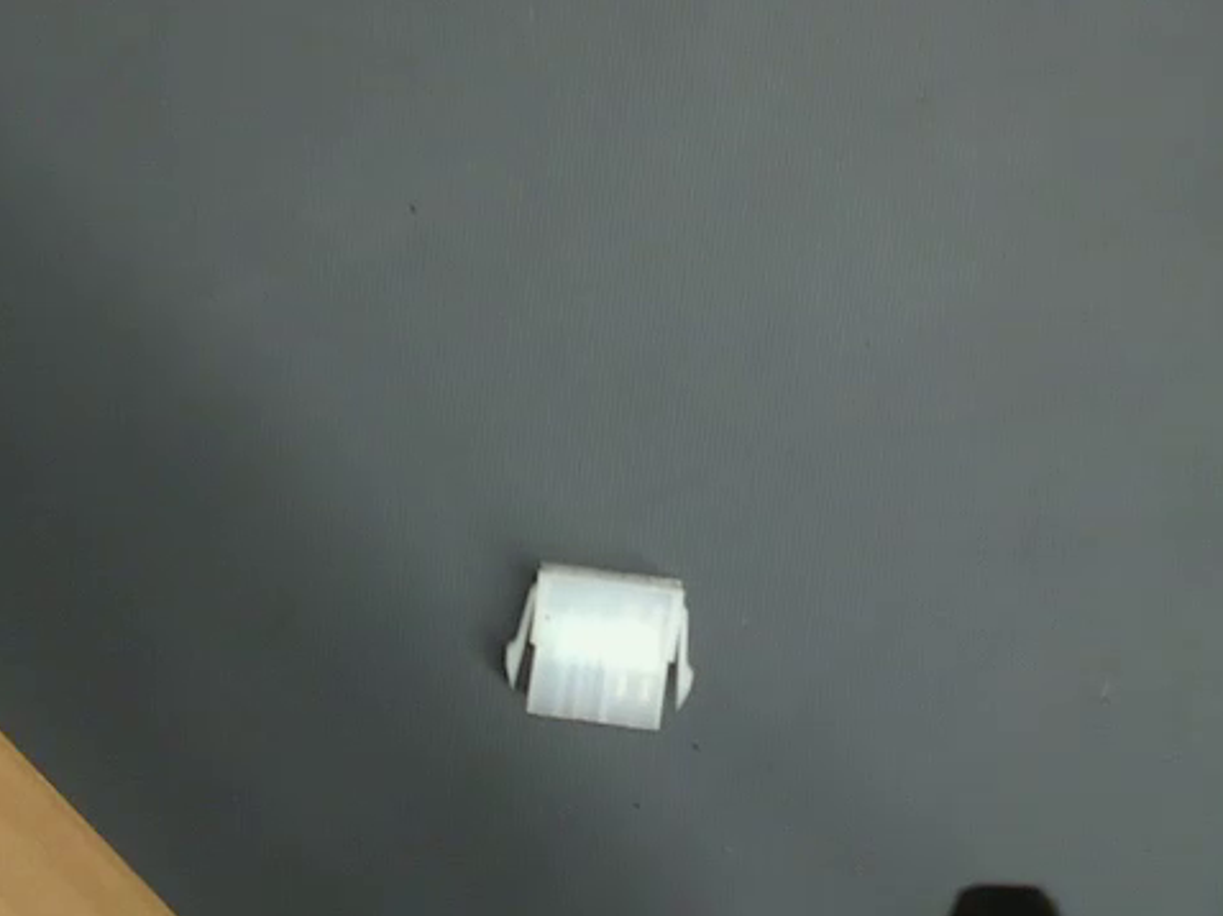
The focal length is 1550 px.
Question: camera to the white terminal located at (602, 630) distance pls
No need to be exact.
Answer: 26 centimeters

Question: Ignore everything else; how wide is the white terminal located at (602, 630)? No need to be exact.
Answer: 3 centimeters

